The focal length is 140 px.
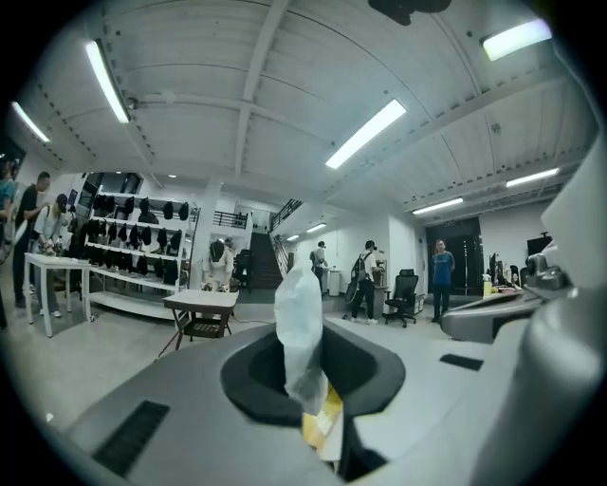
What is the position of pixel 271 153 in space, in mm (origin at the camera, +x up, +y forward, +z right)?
(1503, 2076, -553)

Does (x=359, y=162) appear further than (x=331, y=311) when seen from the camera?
No

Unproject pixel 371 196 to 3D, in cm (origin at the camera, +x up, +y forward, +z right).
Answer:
(114.8, 314.6, 157.0)

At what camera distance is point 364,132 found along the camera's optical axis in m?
1.215

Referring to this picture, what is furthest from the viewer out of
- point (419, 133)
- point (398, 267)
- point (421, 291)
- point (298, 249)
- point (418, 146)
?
point (298, 249)

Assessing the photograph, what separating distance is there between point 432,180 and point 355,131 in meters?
2.153

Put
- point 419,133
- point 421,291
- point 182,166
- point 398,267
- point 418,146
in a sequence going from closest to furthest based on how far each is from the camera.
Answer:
point 419,133
point 418,146
point 182,166
point 398,267
point 421,291

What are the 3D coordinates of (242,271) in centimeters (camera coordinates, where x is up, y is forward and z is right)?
(-67.3, 335.6, -157.1)

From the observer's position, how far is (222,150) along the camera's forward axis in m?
1.958

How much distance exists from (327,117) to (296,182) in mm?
1625

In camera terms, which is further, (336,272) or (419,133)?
(336,272)

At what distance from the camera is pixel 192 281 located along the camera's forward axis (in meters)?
1.932

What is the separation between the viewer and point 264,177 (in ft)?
8.961

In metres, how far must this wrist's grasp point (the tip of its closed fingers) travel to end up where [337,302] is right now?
3.540

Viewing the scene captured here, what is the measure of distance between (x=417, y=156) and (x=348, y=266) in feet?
9.828

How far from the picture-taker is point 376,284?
281.9 centimetres

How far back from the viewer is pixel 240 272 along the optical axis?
333.7 cm

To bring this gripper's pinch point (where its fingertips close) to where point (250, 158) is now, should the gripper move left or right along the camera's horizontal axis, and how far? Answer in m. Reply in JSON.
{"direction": "left", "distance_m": 0.960}

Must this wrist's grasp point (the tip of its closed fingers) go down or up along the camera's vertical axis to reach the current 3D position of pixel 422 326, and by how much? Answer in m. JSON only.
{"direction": "down", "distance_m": 1.432}

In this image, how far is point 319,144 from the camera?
73.20 inches

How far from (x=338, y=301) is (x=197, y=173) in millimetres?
4120

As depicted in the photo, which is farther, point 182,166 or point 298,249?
point 298,249

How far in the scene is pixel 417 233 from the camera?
12.146ft

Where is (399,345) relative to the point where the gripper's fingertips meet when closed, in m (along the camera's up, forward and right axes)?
(-1.291, 1.369, 1.255)

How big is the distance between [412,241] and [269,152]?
13.295 ft

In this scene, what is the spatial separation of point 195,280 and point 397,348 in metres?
3.096

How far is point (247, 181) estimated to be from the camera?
8.487 ft
